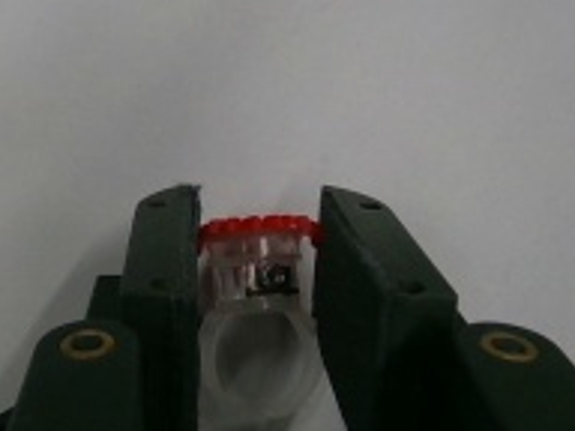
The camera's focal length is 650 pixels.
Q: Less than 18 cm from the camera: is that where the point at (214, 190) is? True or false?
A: true
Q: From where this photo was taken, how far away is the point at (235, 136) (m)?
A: Around 0.130 m.
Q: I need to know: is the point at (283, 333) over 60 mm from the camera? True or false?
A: true
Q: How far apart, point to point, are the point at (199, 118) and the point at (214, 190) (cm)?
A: It's about 1.6 cm.
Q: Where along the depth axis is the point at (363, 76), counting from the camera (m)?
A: That's 0.138 m.
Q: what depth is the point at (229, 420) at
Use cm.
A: 9.9 cm, roughly.
